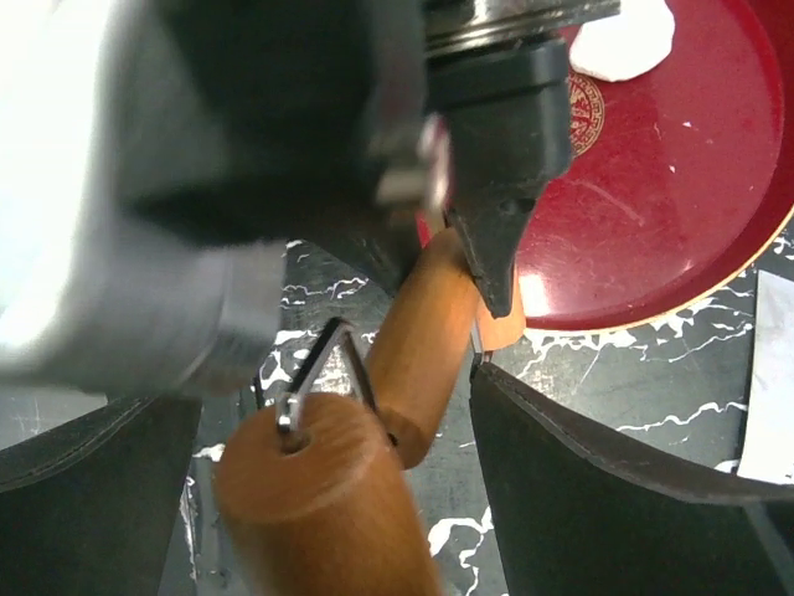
which is farther from the gripper fingertips, the wooden roller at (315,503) or the handle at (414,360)?
=> The wooden roller
I need the handle at the red plate at (670,205). Do I move it left or right in the picture?
=> Right
In the image, is the handle down or up with respect to the red plate at (670,205)?
=> Down
